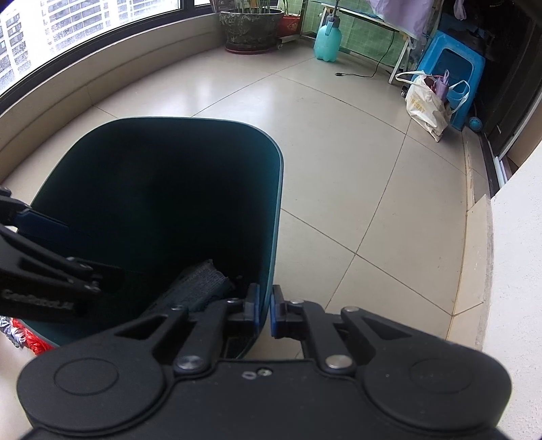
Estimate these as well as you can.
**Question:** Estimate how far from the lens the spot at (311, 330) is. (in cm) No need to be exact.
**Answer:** 8 cm

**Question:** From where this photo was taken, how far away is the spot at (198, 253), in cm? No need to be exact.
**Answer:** 36 cm

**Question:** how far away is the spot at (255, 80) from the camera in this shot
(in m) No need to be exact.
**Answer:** 0.87 m

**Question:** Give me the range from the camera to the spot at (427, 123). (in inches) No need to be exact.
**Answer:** 32 in

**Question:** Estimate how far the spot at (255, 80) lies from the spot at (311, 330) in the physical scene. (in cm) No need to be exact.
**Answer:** 101 cm

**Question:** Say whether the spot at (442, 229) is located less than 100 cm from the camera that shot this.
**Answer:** yes

